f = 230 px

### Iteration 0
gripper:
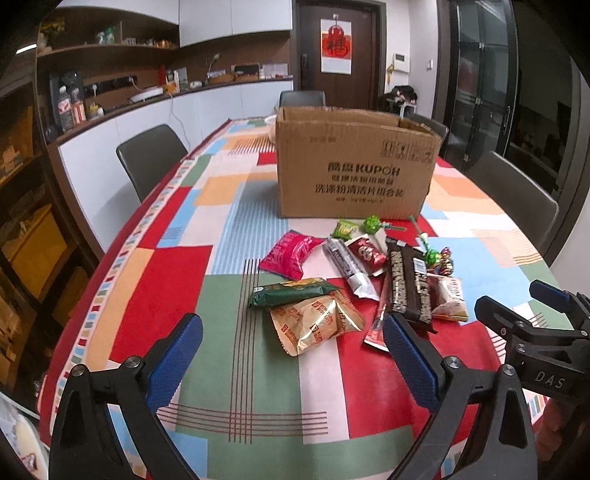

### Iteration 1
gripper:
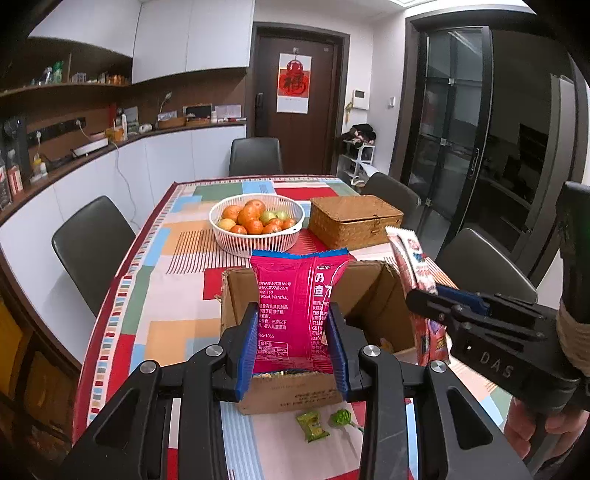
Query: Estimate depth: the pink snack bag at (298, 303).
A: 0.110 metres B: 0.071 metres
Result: A
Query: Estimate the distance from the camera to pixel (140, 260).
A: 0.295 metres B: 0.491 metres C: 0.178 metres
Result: B
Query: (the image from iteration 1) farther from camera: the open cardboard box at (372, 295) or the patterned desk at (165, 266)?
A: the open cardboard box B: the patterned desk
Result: B
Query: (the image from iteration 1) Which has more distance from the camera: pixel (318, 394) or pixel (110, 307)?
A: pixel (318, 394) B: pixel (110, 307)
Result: B
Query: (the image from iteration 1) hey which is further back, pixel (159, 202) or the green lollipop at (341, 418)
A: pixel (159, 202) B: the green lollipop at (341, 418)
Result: A
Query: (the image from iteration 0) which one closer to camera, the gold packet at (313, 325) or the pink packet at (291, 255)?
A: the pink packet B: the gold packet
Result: B
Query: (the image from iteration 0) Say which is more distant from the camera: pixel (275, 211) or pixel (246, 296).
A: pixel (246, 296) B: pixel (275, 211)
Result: B
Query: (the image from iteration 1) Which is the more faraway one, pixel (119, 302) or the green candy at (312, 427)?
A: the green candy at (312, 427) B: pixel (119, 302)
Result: B
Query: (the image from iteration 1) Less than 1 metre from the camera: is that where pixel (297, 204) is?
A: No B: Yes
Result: B
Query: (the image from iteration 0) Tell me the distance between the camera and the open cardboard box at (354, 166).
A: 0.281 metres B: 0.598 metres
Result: A
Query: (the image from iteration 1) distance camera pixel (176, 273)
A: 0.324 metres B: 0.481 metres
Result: B
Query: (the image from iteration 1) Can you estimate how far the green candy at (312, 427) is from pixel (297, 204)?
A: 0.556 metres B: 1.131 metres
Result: A
